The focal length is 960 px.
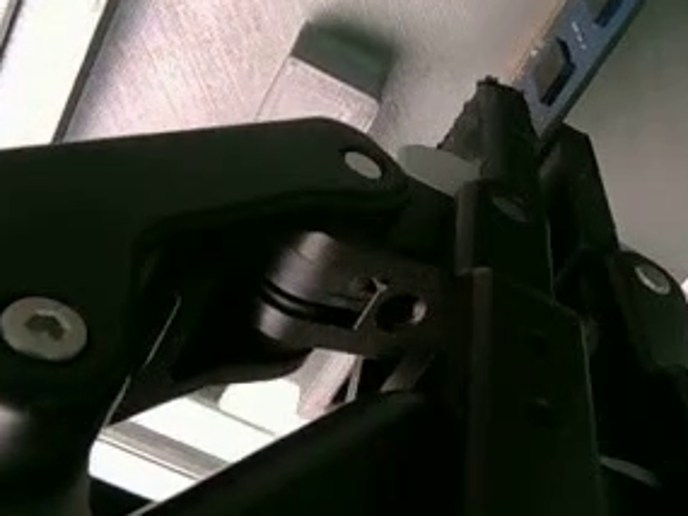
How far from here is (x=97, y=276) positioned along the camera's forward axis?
0.274 feet

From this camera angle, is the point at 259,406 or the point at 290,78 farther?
the point at 259,406

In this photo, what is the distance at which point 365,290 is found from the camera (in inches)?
4.35

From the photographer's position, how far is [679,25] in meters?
0.160

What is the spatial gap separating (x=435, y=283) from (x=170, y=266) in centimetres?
3.2

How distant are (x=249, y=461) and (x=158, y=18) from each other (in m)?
0.110

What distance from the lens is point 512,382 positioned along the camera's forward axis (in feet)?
0.286

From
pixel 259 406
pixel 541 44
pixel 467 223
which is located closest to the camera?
pixel 467 223

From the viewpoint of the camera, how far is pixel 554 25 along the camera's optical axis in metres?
0.158

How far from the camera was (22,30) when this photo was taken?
0.164m

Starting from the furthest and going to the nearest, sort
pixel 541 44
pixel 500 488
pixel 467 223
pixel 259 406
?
pixel 259 406 → pixel 541 44 → pixel 467 223 → pixel 500 488

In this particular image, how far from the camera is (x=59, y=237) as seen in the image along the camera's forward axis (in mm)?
86

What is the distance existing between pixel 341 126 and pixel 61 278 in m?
0.051

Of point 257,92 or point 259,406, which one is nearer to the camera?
point 257,92

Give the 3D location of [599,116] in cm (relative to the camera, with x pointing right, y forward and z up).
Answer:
(4.7, 17.1, 2.6)

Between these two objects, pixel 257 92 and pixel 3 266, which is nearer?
pixel 3 266

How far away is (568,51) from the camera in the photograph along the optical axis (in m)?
0.145

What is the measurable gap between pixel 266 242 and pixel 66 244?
2.5 centimetres

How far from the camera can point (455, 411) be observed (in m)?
0.087

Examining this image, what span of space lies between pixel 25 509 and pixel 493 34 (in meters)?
0.118

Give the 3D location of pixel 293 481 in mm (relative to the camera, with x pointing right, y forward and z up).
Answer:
(-4, 79, -18)

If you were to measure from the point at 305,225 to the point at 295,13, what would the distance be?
0.073 meters

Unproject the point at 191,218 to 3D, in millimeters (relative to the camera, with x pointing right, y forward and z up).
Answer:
(-14, 94, 4)
